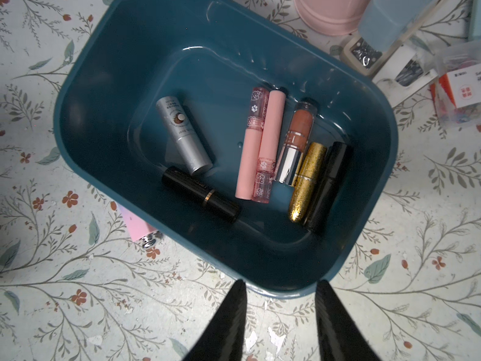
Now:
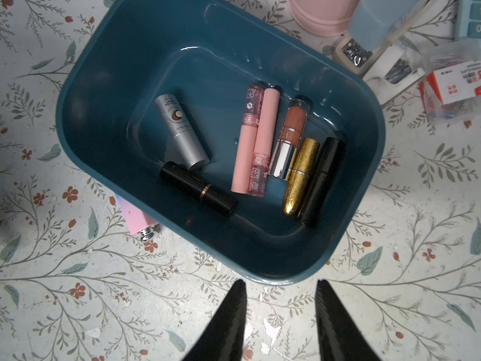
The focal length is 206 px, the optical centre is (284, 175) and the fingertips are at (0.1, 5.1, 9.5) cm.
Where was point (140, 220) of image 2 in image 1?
[141, 227]
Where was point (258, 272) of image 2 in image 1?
[264, 283]
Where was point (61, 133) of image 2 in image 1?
[59, 137]
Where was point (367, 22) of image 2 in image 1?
[379, 21]
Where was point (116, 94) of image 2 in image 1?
[116, 96]
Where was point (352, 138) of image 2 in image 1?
[362, 142]
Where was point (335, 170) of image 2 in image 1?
[342, 176]
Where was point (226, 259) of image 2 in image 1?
[229, 270]
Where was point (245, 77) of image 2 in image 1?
[249, 78]
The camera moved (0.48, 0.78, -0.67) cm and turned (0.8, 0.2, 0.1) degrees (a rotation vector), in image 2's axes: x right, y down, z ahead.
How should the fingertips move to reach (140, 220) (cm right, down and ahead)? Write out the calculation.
Same point in image 1: (141, 227)
Lens distortion: small
Corrected for the turn = (141, 227) rotated by (-0.8, -0.2, -0.1) degrees = (140, 230)
Parallax in y = 230 - 220 = 10 px
Pixels from centre = 230 - 175 = 55 px
Depth = (focal length · move down - pixels from centre · move ahead) / parallax = (206 · 0.78 - 55 · (-0.67)) / 10 = (160.68 - (-36.85)) / 10 = 197.53 / 10 = 19.8 cm
Right of the camera ≈ -13.8 cm
Down from the camera ≈ 4.0 cm
Offset = (right, down, depth) - fingertips = (-13.8, 4.0, 19.8) - (0.1, 5.1, 9.5) = (-13.9, -1.1, 10.3) cm
Between the fingers? no
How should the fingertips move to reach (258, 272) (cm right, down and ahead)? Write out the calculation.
Same point in image 1: (264, 283)
Lens distortion: small
Corrected for the turn = (264, 283) rotated by (-0.8, -0.2, -0.1) degrees = (263, 287)
Parallax in y = 287 - 272 = 15 px
Pixels from centre = 287 - 175 = 112 px
Depth = (focal length · move down - pixels from centre · move ahead) / parallax = (206 · 0.78 - 112 · (-0.67)) / 15 = (160.68 - (-75.04)) / 15 = 235.72 / 15 = 15.7 cm
Right of the camera ≈ -2.0 cm
Down from the camera ≈ 6.9 cm
Offset = (right, down, depth) - fingertips = (-2.0, 6.9, 15.7) - (0.1, 5.1, 9.5) = (-2.1, 1.8, 6.2) cm
Between the fingers? no
